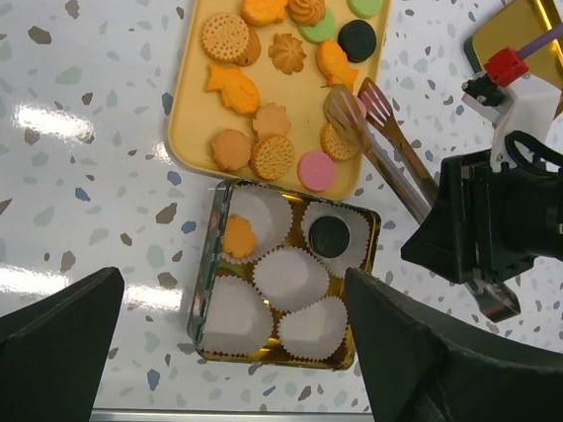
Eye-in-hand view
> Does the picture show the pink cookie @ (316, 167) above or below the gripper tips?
Above.
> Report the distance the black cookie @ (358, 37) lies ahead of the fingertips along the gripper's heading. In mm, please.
353 mm.
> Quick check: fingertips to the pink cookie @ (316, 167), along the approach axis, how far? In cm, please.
23.9 cm.
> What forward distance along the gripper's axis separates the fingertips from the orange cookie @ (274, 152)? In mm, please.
226 mm.
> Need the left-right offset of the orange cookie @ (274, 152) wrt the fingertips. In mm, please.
Right by 31 mm.
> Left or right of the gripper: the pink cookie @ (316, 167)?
Right.
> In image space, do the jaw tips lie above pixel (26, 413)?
Yes.
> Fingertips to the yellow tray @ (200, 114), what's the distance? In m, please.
0.272 m.
